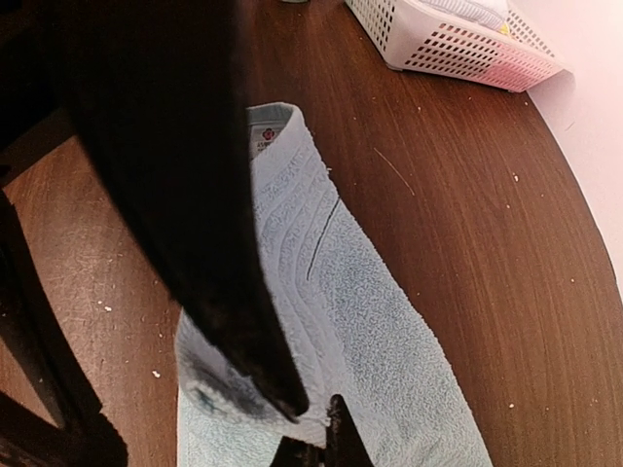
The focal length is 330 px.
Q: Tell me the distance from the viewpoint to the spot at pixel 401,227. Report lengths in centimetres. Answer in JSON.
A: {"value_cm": 25.7}
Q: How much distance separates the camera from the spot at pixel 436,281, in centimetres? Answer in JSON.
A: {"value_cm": 24.4}
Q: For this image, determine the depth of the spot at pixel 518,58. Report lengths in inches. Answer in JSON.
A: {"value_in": 13.0}
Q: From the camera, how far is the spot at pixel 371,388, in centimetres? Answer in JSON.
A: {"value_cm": 18.5}
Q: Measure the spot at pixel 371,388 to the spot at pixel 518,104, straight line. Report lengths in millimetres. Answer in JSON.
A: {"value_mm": 477}
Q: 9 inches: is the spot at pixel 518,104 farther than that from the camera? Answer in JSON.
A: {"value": true}
